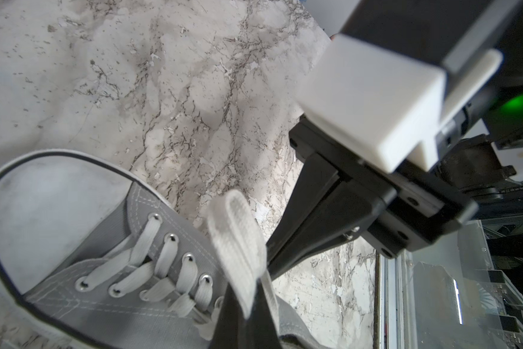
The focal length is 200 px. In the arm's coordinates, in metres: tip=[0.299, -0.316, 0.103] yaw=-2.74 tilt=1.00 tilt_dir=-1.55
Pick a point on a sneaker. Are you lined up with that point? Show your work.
Sneaker: pixel (99, 266)
Going straight down, the gripper lands at: (211, 283)
Error right in the picture: about -0.061 m
Error up in the picture: about 0.009 m
Picture right, in the arm's axes = (cos(yaw), sin(yaw)) = (cos(-2.74), sin(-2.74)) = (-0.920, -0.391)
Picture up, in the arm's axes = (-sin(yaw), cos(yaw)) = (0.391, -0.920)
Move = error right * picture right + error up * picture up = -0.061 * (-0.920, -0.391) + 0.009 * (0.391, -0.920) = (0.060, 0.016) m
New position = tip + move = (0.299, -0.316) + (0.060, 0.016) = (0.359, -0.300) m
Distance to move = sqrt(0.060^2 + 0.016^2) = 0.062 m
Lined up (within 0.02 m)? 0.062 >= 0.02, so no
